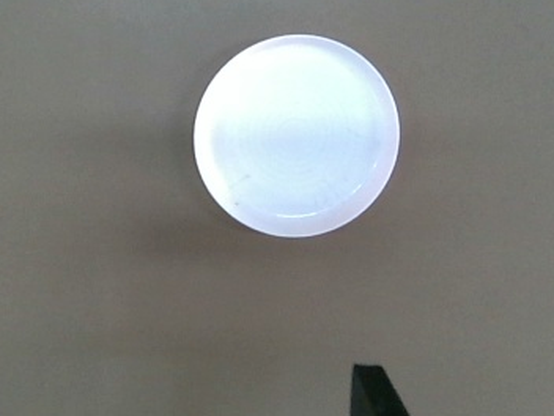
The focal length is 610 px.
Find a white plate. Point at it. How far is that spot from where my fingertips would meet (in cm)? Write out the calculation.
Where the fingertips would meet: at (177, 378), depth ≈ 16.4 cm
White plate: at (296, 131), depth ≈ 55.8 cm
Forward = object depth − fingertip depth = 55.8 − 16.4 = 39.4 cm
Right of the fingertips ≈ 8.3 cm
Down from the fingertips ≈ -8.3 cm
Distance = √(forward² + right² + down²) = √(39.4² + 8.3² + (-8.3)²) = 41.1 cm
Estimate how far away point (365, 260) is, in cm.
59.0
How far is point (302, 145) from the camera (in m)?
0.560
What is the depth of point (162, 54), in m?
0.552
